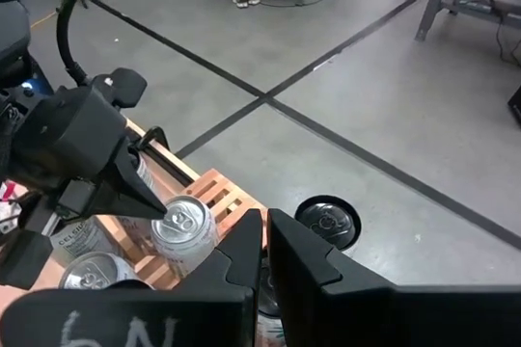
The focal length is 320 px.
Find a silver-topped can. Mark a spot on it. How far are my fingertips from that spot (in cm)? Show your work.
Where the fingertips would meet: pixel (269, 224), depth ≈ 10.9 cm
Silver-topped can: pixel (182, 229), depth ≈ 30.1 cm
Forward = object depth - fingertip depth = 30.1 - 10.9 = 19.2 cm
Right of the fingertips ≈ -6.5 cm
Down from the fingertips ≈ 3.8 cm
Distance = sqrt(forward^2 + right^2 + down^2) = sqrt(19.2^2 + (-6.5)^2 + 3.8^2) = 20.6 cm
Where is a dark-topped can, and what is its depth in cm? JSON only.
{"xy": [328, 222], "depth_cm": 26.0}
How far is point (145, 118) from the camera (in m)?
2.154
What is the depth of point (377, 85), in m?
2.185
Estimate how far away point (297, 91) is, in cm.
221.7
